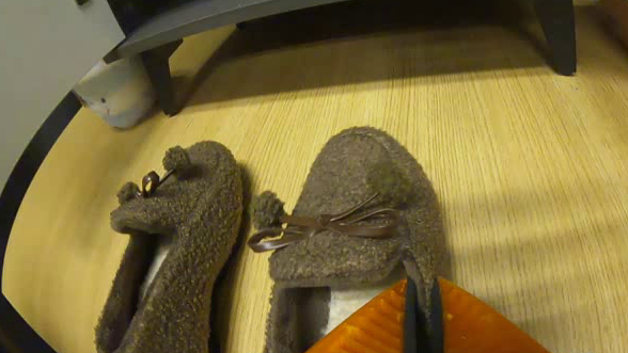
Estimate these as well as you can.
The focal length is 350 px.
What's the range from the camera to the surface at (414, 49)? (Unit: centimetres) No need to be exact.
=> Depth: 36 cm.
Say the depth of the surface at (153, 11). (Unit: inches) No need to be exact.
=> The camera is 15 in from the surface at (153, 11).
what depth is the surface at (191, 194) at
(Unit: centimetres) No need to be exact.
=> Roughly 23 cm from the viewpoint.
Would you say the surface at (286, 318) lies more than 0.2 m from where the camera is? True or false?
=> False
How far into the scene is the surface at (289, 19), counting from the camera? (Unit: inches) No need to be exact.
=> That's 21 in.
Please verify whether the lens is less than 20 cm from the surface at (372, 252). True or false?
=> True
